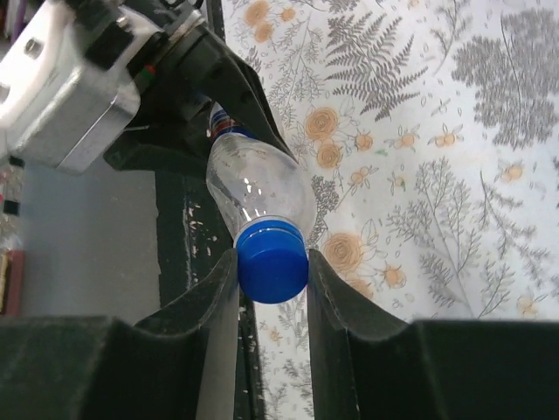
[request] Could you estimate how far pixel (178, 122) is from the camera? No need to be exact.
[reply] 0.22 m
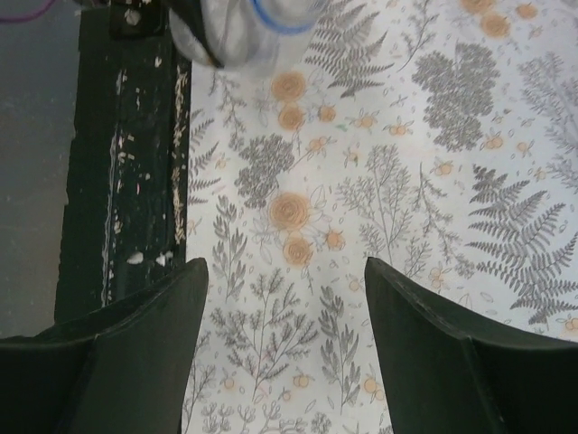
[request] Could you estimate how far pixel (298, 228) is from the camera? No need to be exact.
[reply] 0.36 m
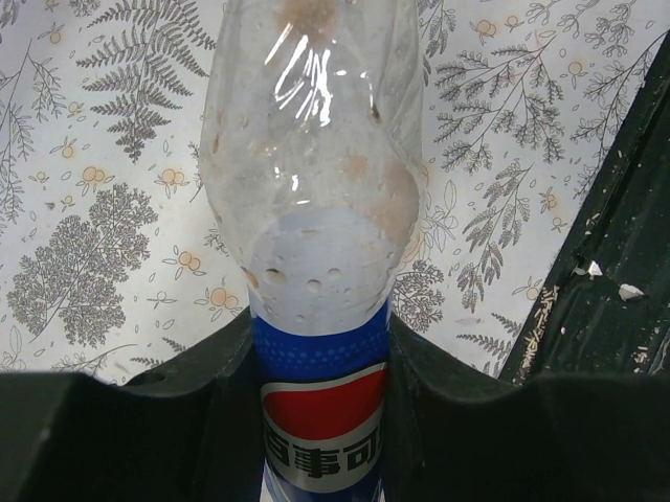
[request] Could you estimate how far pixel (20, 228) is from the camera? No need to be exact.
[reply] 0.30 m
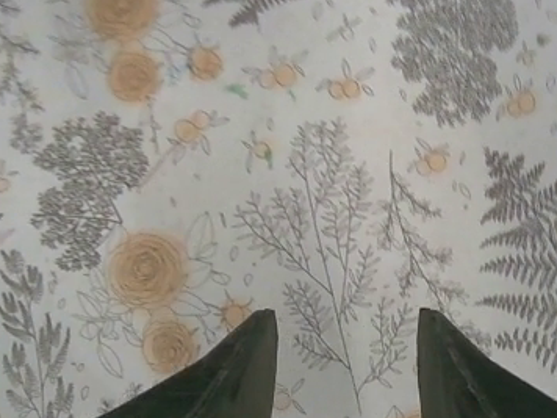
[request] Could you estimate how far pixel (521, 221) is from the camera? No need to be exact.
[reply] 0.32 m
